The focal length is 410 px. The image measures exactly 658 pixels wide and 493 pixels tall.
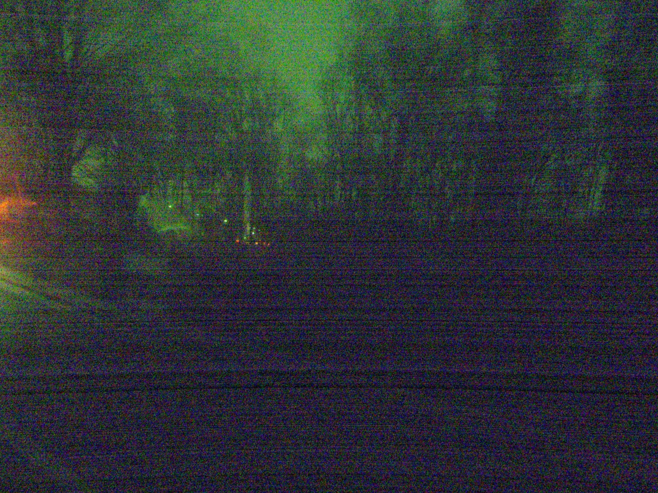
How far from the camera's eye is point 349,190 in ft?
25.7

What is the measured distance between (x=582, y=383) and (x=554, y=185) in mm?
8478

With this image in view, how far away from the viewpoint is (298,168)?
364 inches

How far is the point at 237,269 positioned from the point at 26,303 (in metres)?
3.64

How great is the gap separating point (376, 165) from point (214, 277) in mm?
4304

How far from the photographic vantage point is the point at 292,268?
7.33 m

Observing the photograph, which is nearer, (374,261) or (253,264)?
(374,261)

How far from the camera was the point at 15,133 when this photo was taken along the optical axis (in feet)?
69.6

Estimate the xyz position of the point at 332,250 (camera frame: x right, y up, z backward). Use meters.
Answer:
(0.05, -0.08, -7.11)

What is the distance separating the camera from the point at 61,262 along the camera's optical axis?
1455 centimetres

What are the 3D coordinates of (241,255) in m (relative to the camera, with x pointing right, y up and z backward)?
(-1.75, -0.17, -8.05)

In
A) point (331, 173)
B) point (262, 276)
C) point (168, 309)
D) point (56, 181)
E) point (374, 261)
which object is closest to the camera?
point (374, 261)

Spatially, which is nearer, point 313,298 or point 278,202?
point 313,298

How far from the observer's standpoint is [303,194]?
27.0ft

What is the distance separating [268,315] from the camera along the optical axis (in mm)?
7278

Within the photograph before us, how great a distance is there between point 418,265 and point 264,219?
10.7ft

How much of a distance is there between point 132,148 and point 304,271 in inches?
462

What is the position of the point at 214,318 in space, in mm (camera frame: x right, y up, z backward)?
(-2562, -1545, -9014)

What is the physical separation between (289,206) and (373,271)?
7.21ft

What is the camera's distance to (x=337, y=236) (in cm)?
706

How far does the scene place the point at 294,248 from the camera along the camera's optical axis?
282 inches

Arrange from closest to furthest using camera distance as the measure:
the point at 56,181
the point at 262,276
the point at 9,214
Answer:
1. the point at 262,276
2. the point at 56,181
3. the point at 9,214
